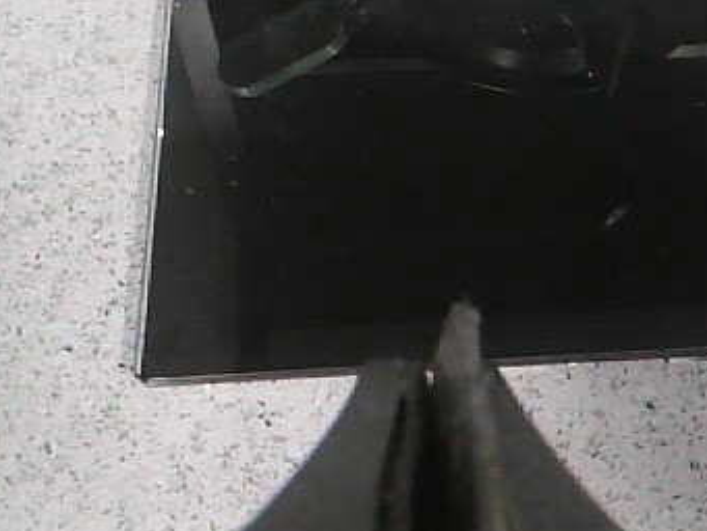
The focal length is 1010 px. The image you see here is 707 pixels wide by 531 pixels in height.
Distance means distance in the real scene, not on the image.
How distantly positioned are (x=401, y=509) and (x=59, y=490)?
0.719 feet

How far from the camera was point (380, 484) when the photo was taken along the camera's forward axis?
0.305 feet

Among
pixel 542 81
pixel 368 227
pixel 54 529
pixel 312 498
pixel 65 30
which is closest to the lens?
pixel 312 498

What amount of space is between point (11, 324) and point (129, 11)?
0.124m

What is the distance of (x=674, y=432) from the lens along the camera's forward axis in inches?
11.50

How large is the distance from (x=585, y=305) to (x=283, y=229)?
0.322ft

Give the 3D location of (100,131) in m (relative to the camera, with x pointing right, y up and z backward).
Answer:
(-0.085, 0.045, -0.351)

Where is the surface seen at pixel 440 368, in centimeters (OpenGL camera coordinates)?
(1.1, -1.2, -12.3)

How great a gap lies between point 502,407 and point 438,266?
211 millimetres

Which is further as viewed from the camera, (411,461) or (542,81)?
(542,81)

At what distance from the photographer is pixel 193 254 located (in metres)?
0.324

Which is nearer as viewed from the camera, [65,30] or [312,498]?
[312,498]

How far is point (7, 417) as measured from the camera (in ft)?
1.007

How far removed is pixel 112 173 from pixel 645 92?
18.2 centimetres

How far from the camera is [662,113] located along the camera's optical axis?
0.337 meters

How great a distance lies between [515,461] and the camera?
0.312 feet

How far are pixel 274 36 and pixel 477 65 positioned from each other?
7.3 centimetres

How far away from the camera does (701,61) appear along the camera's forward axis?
346 mm

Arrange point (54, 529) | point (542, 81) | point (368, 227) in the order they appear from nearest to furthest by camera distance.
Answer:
point (54, 529) → point (368, 227) → point (542, 81)

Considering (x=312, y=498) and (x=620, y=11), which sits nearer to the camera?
(x=312, y=498)

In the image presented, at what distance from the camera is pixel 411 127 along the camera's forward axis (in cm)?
34.1

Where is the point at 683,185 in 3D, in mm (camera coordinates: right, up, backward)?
(108, 26, -324)

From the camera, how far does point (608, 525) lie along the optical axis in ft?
0.281
